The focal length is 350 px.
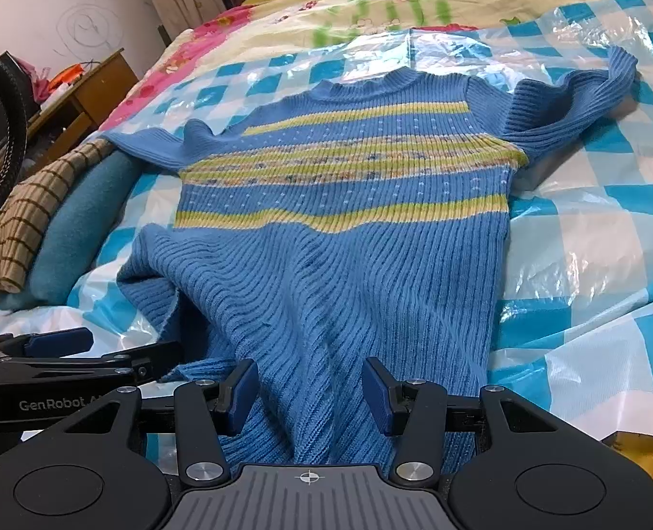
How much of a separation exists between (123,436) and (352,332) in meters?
0.139

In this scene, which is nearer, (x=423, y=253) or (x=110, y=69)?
(x=423, y=253)

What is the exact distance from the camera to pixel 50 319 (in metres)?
0.276

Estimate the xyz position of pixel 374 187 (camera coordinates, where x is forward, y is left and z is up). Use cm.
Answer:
(29.9, -4.1, 6.6)

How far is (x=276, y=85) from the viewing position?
523 millimetres

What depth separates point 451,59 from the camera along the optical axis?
16.19 inches

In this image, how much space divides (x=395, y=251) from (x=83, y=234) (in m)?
0.387

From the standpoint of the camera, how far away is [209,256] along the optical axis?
0.267m

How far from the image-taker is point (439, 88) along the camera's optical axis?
0.362m

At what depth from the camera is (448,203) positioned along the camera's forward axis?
249mm

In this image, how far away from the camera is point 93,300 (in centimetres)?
29.1

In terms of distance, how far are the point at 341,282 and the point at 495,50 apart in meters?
0.424

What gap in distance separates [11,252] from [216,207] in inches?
10.96

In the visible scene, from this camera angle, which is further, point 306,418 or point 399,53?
point 399,53

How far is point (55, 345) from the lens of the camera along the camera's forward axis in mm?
194

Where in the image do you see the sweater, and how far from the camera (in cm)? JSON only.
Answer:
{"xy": [338, 217], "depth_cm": 29.5}

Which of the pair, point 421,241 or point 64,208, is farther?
point 64,208

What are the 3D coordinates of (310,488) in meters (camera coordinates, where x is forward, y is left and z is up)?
(0.053, 0.002, -0.038)
